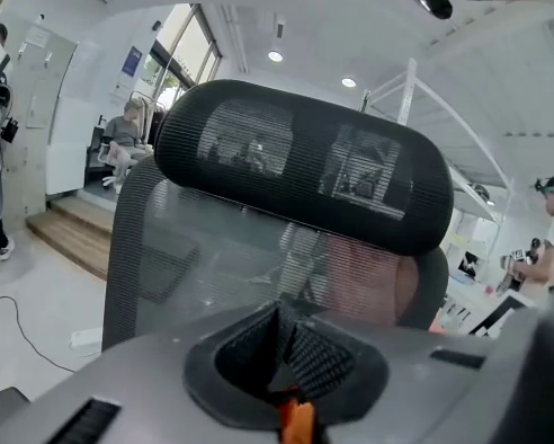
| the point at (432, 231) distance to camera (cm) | 15.6 |
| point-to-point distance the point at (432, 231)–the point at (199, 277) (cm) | 29.7 |
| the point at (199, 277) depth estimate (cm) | 21.4 |
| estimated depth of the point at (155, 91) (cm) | 273.3 |
